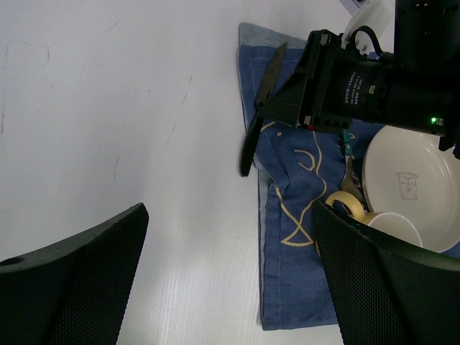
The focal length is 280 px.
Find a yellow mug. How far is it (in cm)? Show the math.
Location: (392, 223)
Edge pixels: (329, 196), (419, 235)
Size in pixels = √((419 - 329)² + (235 - 196)²) = 98 px
Real size ≈ 10.2 cm
Depth = focal length × real size / size in pixels = 280 × 10.2 / 98 = 29.1 cm
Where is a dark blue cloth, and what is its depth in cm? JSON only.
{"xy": [299, 162], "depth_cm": 34.2}
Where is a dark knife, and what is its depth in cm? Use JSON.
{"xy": [270, 77], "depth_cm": 38.0}
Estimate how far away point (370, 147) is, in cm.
39.2
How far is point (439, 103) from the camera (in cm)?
20.2
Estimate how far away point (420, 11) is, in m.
0.18
